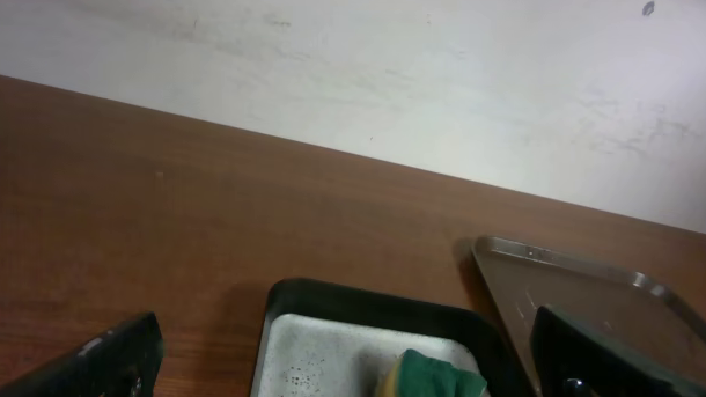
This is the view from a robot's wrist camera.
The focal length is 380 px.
> Can you tell how far the point at (x=527, y=294) is from the camera? No need to be exact. Don't use digits.
Forty-three centimetres
> what's the real distance the point at (x=63, y=22) to the point at (x=114, y=176)
No need to be exact. Don't use digits.
Twenty-eight centimetres
> Identify the one closer to the camera: the point at (x=2, y=82) or the point at (x=114, y=176).
The point at (x=114, y=176)
> Identify the one closer to the camera: the point at (x=473, y=175) or the point at (x=63, y=22).
The point at (x=63, y=22)
